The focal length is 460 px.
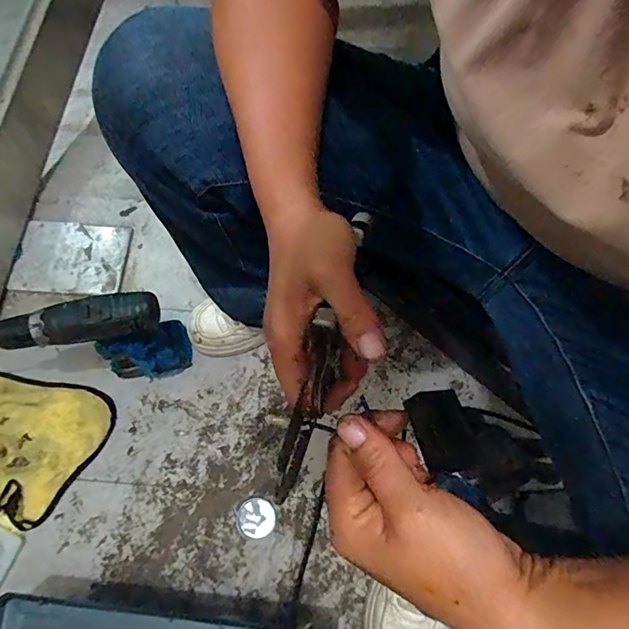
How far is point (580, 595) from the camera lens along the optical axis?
195 mm

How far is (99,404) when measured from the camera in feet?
2.360

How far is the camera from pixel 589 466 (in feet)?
1.130

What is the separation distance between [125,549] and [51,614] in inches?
5.11

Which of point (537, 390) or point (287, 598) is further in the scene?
point (287, 598)

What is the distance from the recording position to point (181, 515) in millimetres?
670

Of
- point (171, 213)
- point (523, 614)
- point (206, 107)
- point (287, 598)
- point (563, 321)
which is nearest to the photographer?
point (523, 614)

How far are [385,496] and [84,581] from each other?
642 millimetres

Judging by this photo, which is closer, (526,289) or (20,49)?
(526,289)

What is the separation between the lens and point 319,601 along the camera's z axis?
0.628m

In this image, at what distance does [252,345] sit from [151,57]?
45.7cm

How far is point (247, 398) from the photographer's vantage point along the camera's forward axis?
0.718 metres

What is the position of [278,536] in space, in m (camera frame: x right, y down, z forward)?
(-0.051, 0.315, 0.655)

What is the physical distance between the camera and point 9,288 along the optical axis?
0.790 m

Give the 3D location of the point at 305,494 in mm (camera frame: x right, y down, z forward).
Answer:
(-13, 260, 669)

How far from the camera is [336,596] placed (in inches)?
24.73

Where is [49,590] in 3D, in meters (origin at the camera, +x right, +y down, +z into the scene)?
(-0.367, 0.383, 0.642)

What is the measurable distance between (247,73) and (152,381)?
1.798 feet

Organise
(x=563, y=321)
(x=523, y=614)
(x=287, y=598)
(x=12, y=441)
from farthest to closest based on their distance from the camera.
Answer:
(x=12, y=441) > (x=287, y=598) > (x=563, y=321) > (x=523, y=614)

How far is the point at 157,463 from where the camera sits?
2.281 feet

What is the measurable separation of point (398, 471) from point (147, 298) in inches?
17.59

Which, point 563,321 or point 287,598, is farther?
point 287,598

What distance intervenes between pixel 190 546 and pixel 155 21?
0.632 metres
